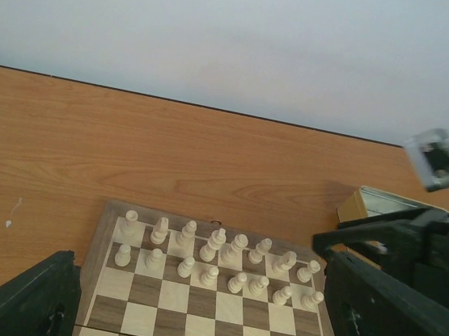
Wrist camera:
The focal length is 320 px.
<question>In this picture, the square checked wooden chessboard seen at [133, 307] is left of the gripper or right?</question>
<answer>left</answer>
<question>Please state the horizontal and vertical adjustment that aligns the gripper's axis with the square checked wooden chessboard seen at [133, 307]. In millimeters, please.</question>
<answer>left 67, then down 193</answer>
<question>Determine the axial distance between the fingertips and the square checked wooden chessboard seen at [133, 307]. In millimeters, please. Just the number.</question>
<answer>146</answer>
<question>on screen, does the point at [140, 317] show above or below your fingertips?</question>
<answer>below</answer>
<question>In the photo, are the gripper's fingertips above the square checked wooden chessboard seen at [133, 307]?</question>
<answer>yes</answer>
